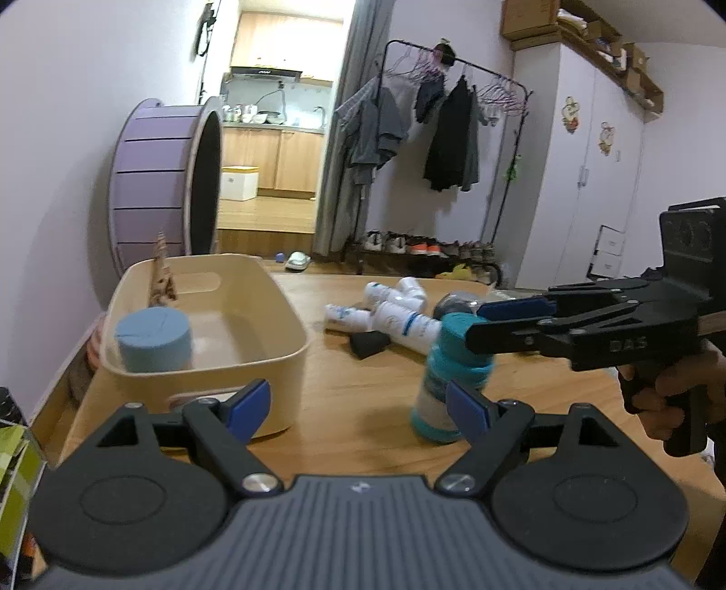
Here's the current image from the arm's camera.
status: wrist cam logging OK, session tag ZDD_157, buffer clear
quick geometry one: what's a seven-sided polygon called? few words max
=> A heptagon
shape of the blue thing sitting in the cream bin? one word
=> Cylinder
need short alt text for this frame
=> Gripper view of a cluttered wooden tabletop
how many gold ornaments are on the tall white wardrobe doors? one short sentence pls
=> There are two gold ornaments on the doors.
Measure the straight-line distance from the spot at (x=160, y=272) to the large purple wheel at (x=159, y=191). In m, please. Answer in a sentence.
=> The straight-line distance between the spot at (x=160, y=272) and the large purple wheel at (x=159, y=191) is 0.813 m.
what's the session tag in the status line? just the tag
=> ZDD_157
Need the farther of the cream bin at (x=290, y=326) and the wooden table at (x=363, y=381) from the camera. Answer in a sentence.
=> Between the cream bin at (x=290, y=326) and the wooden table at (x=363, y=381), the object deeper in the scene is the wooden table.
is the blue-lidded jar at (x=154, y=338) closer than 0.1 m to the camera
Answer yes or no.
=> no
